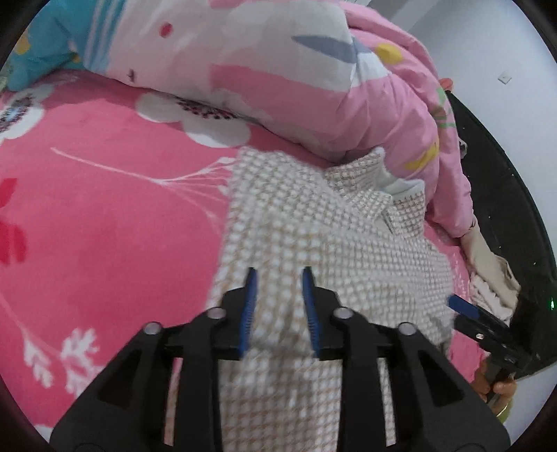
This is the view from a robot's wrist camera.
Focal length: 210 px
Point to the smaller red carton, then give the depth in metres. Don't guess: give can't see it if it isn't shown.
can't see it
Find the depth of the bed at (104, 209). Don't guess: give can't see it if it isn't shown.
0.157 m.
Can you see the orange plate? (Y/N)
N.
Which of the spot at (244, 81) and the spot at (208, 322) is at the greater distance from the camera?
The spot at (244, 81).
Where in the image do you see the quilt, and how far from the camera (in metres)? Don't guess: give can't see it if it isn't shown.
(383, 115), 0.271 m
